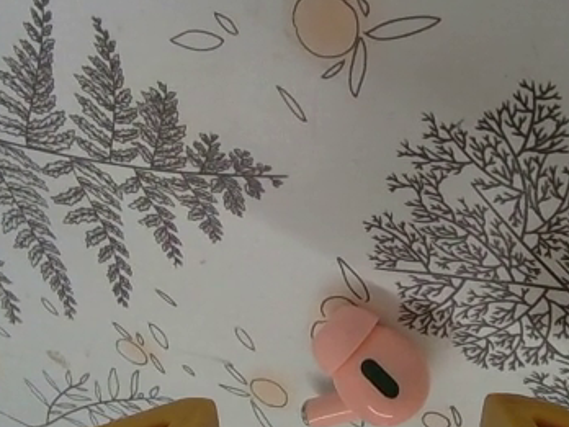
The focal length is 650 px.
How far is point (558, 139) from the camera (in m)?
0.089
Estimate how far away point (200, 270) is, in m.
0.125
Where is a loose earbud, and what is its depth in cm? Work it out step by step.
Location: (362, 372)
Edge pixels: (366, 310), (366, 419)
Apparent size = 419 - 310 = 109 px
True size: about 1.8 cm
Depth = focal length * true size / apparent size = 650 * 1.8 / 109 = 10.7 cm
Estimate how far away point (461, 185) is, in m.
0.098
